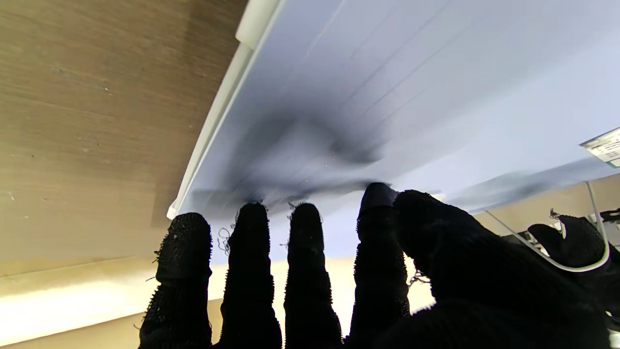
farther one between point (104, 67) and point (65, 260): point (65, 260)
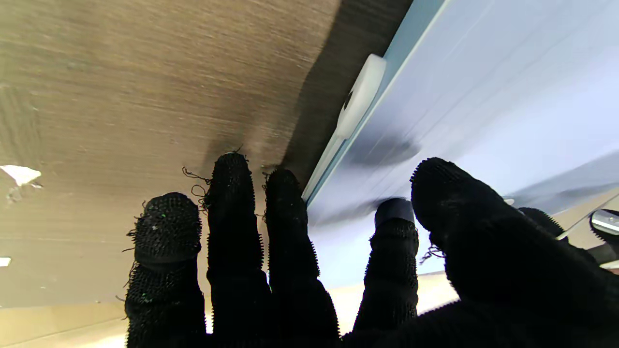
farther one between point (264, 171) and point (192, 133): point (264, 171)
